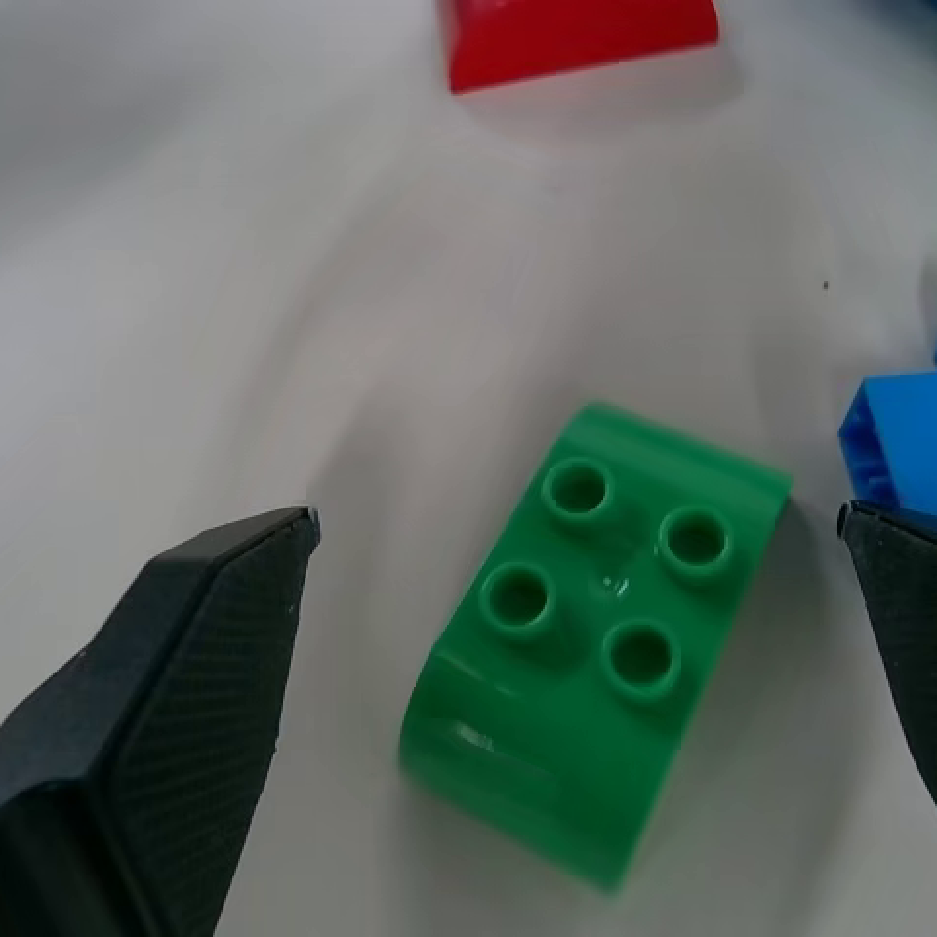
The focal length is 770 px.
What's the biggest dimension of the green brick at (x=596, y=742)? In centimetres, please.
close to 5.5 centimetres
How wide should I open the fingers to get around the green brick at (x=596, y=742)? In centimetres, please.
Around 3.0 centimetres across.
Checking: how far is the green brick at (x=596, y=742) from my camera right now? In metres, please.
0.085 metres.
